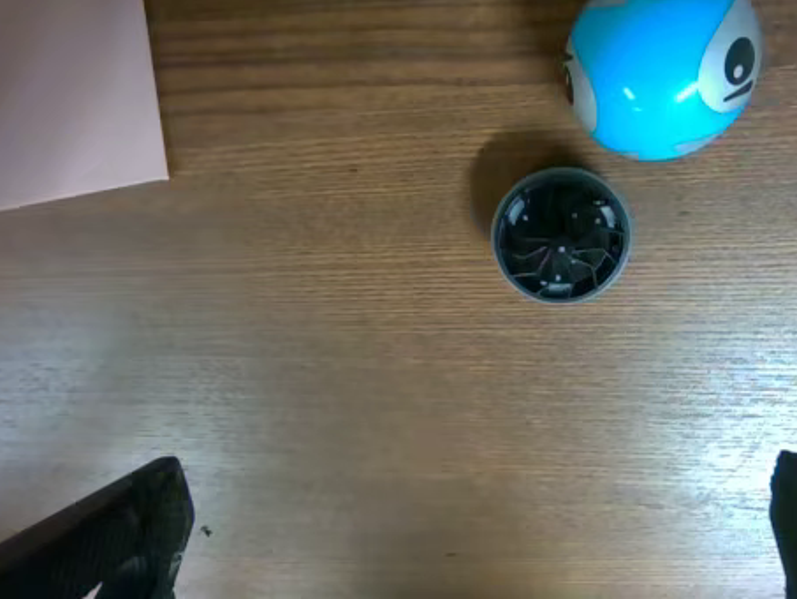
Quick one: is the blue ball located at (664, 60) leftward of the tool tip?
No.

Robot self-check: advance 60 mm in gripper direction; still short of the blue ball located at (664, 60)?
Yes.

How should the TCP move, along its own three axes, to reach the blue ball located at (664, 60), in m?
right: 0.06, up: 0.06 and forward: 0.10

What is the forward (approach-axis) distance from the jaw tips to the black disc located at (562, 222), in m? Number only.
0.13

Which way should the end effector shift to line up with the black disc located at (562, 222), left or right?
right

